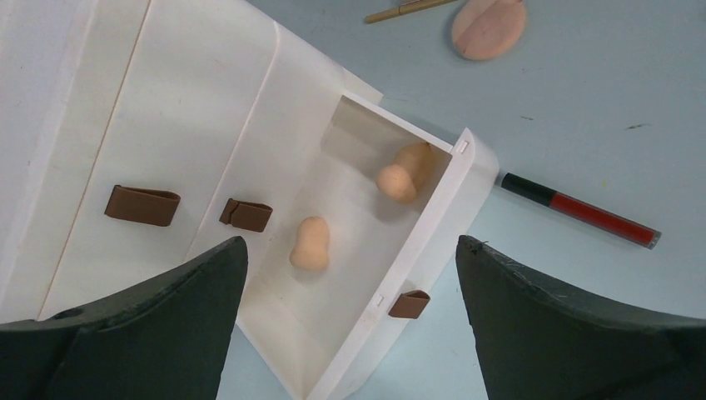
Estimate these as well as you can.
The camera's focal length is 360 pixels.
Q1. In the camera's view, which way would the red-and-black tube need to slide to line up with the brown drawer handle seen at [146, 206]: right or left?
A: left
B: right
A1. A: left

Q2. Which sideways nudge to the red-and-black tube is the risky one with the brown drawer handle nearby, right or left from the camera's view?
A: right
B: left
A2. B: left

